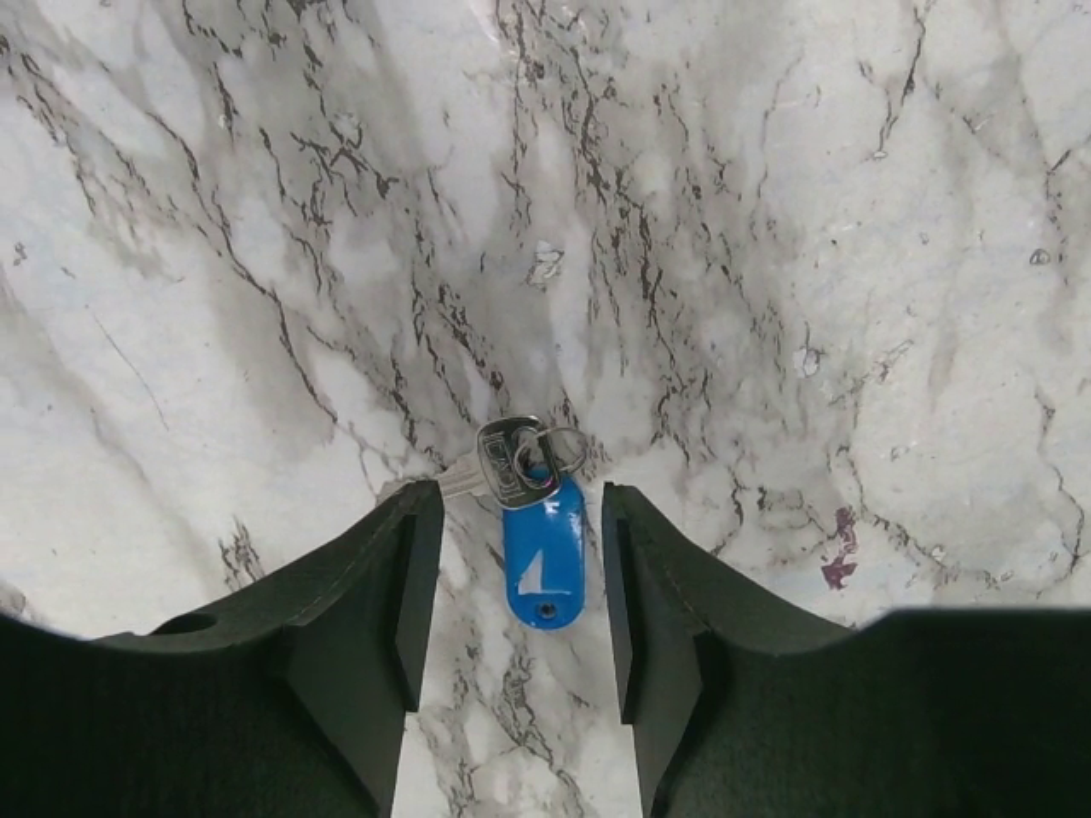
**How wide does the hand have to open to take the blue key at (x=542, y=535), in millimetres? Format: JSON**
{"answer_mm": 22}

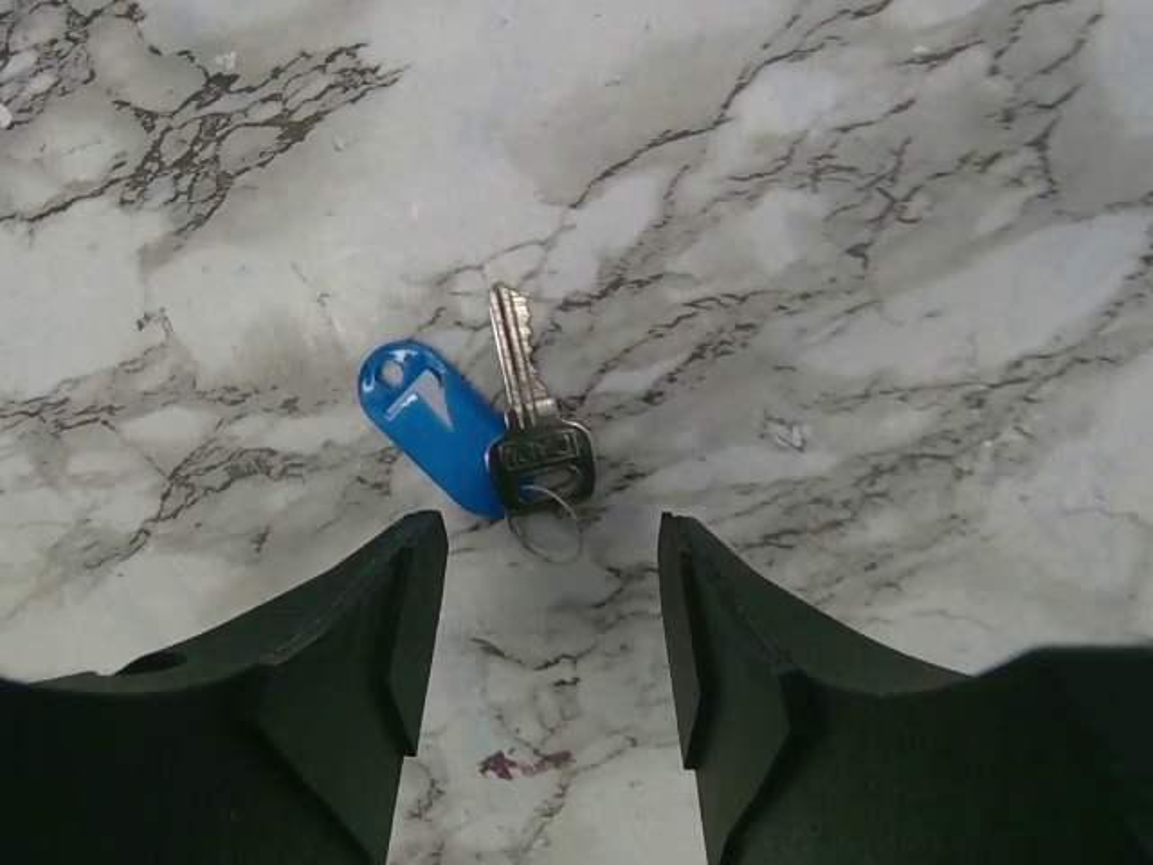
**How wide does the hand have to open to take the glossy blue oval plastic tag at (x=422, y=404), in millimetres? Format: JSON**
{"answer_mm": 22}

